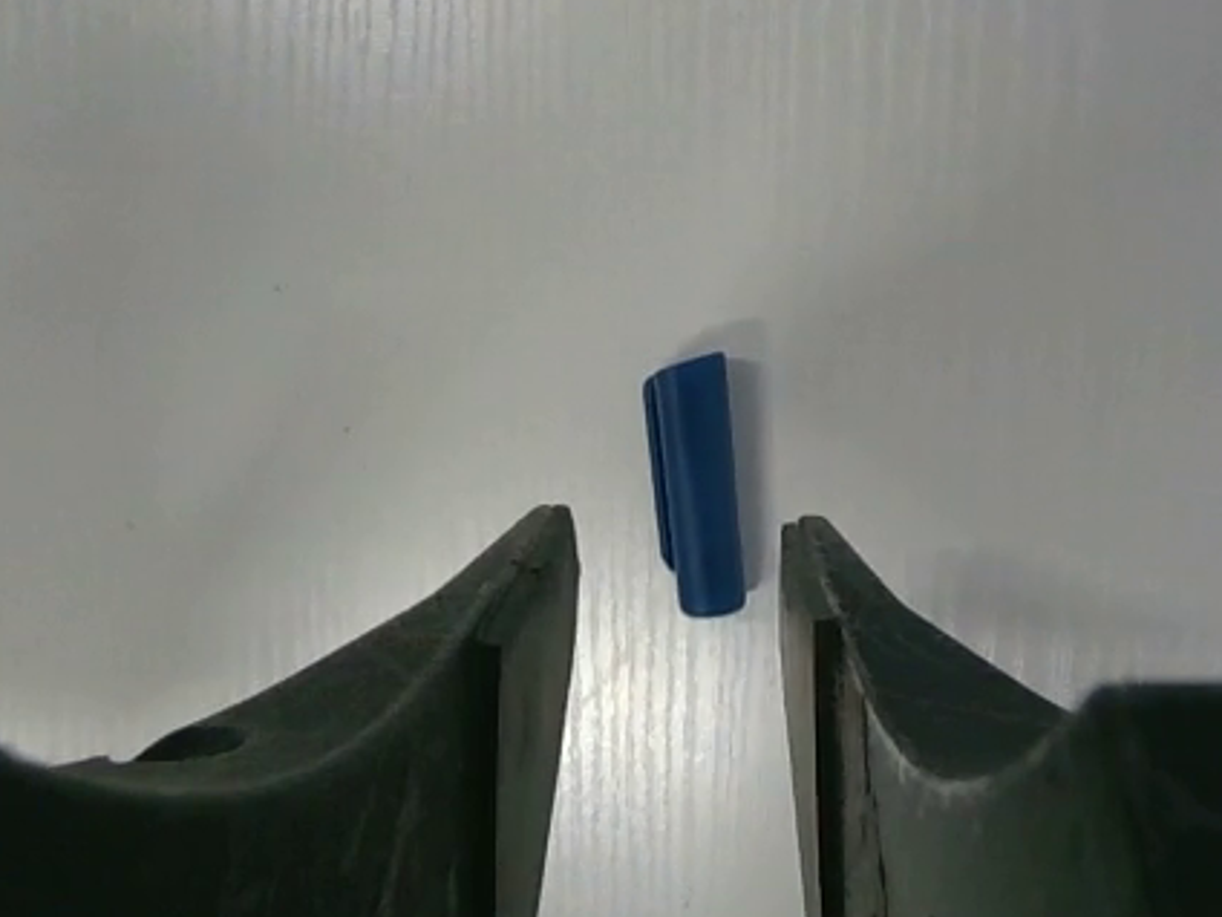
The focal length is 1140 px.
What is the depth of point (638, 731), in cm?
19.5
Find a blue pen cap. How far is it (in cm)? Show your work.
Position in the image: (684, 396)
Edges: (683, 361), (704, 614)
Size in pixels = sqrt((704 - 683)^2 + (614 - 361)^2) = 254 px
Physical size: about 4.1 cm
Depth = focal length * physical size / size in pixels = 1140 * 4.1 / 254 = 18.4 cm
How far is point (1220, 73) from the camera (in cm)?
16.1
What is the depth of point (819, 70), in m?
0.174
